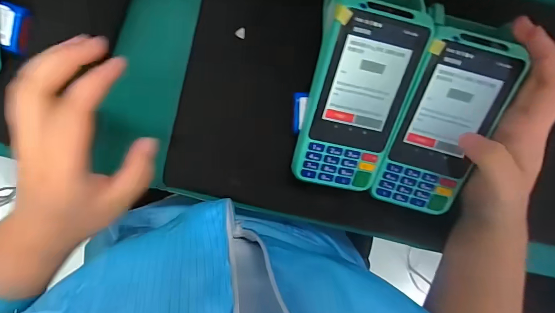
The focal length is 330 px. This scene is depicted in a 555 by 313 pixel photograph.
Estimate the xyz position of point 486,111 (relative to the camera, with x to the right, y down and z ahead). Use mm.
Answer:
(165, -36, 274)

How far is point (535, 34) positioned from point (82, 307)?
1.117 feet

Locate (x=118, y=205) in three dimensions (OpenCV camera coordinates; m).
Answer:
(-0.104, 0.032, 0.209)

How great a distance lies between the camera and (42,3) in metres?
0.261

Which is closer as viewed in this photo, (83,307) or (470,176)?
(83,307)

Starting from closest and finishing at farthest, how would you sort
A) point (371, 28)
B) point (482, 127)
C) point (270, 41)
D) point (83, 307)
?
point (83, 307)
point (371, 28)
point (482, 127)
point (270, 41)

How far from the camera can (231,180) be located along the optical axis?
1.152 ft

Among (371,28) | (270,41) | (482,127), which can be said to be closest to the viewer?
(371,28)

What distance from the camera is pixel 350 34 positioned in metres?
0.249

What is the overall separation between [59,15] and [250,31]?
0.557ft

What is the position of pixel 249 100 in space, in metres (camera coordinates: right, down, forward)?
(-0.030, -0.059, 0.347)

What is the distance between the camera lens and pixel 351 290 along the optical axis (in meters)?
0.227

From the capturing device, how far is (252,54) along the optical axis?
340 millimetres

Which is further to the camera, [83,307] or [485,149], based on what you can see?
[485,149]

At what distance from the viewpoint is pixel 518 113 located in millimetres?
263

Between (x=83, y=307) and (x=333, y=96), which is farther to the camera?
(x=333, y=96)

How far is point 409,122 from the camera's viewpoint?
0.922ft

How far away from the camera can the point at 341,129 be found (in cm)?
27.7

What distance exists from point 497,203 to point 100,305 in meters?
0.285

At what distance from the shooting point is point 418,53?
0.849 ft

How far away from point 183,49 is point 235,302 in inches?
8.68

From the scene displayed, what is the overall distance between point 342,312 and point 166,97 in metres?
0.222

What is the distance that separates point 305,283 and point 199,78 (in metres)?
0.228
